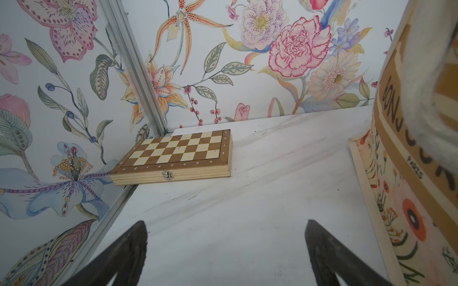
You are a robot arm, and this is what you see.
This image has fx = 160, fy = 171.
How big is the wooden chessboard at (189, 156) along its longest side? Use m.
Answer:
I'd guess 0.240m.
